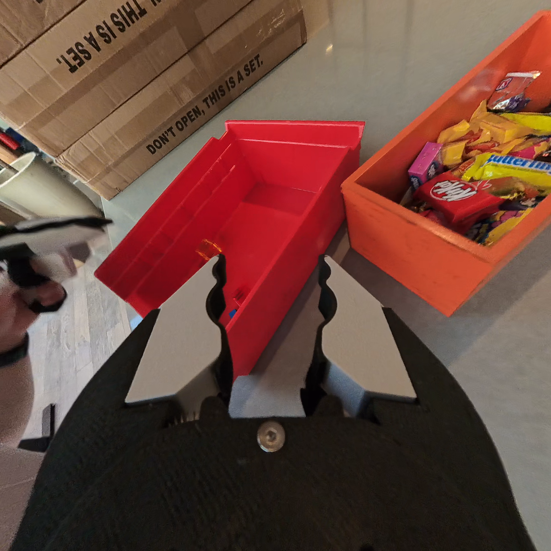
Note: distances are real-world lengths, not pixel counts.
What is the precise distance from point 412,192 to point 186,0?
0.57m

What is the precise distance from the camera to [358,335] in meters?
0.08

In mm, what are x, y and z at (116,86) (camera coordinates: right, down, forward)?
(-324, -386, 473)

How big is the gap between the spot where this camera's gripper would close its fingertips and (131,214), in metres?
0.51

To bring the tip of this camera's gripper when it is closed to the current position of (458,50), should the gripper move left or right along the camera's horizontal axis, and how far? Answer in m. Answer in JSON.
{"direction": "right", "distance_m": 0.306}

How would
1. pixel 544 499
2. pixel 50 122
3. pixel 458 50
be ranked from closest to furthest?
pixel 544 499
pixel 458 50
pixel 50 122

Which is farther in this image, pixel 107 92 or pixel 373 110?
pixel 107 92

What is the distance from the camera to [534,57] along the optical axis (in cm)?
23.2

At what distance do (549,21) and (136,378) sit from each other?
41.5 cm

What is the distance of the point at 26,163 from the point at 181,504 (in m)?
3.65

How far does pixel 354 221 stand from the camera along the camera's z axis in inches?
9.20

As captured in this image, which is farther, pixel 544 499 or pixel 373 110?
pixel 373 110

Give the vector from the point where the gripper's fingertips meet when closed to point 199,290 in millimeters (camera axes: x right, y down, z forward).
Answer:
(-32, 20, -52)

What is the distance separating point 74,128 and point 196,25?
13.01 inches

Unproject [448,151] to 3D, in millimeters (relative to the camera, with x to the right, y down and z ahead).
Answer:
(174, -125, 233)

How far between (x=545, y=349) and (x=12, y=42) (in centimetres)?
80.8

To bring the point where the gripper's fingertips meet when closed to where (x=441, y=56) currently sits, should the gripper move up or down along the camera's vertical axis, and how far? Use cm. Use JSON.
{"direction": "up", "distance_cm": 35.9}

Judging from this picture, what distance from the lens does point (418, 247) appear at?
0.593 feet

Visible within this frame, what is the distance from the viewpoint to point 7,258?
23.1cm

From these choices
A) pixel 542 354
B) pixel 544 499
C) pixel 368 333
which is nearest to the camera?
pixel 368 333

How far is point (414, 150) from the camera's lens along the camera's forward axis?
0.743 ft

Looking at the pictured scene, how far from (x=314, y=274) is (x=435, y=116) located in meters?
0.19

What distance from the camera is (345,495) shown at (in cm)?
4.2

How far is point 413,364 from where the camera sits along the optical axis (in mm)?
70

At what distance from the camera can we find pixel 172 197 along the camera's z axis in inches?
12.59

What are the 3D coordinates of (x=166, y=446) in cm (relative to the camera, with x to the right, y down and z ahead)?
(-2.3, 3.6, 4.9)

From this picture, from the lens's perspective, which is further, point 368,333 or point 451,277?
point 451,277
